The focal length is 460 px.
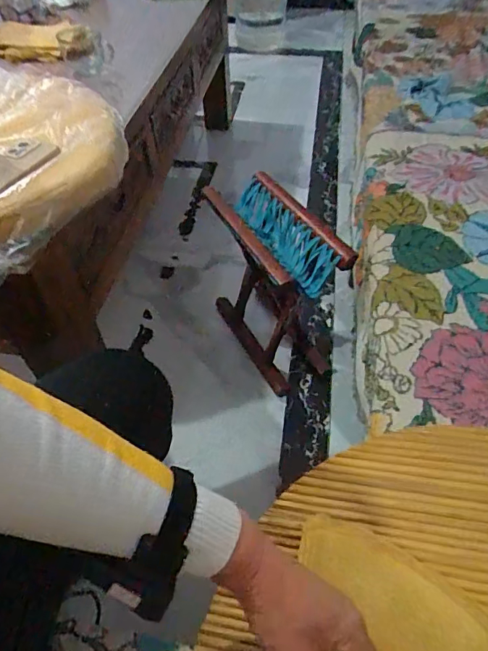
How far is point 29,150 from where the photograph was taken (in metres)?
0.69

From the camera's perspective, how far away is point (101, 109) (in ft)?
2.53

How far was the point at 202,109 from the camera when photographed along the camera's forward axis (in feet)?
6.40

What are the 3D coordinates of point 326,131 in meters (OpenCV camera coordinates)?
(0.345, -0.805, 1.912)

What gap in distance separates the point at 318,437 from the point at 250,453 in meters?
0.15

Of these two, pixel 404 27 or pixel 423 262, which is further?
pixel 404 27

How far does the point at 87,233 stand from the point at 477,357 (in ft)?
1.99

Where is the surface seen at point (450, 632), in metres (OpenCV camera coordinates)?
(0.178, 0.265, 0.397)

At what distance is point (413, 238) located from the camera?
81.0 centimetres

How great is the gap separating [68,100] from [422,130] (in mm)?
792

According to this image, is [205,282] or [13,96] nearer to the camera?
[13,96]

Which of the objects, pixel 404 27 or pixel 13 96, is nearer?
pixel 13 96

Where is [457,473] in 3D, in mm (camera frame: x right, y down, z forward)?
(240, 165, 516)

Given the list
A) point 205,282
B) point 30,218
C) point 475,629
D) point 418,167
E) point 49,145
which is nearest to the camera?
point 475,629

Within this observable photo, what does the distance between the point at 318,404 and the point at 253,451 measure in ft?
0.60

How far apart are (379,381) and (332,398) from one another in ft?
1.39

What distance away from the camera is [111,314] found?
119.7 centimetres

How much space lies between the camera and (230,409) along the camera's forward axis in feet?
3.46

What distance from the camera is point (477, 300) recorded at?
717 mm

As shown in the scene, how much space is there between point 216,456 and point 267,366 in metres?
0.25

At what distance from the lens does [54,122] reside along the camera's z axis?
2.364ft

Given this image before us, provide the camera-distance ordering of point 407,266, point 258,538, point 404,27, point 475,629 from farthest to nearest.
point 404,27 → point 407,266 → point 475,629 → point 258,538

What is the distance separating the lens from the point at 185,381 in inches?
44.36
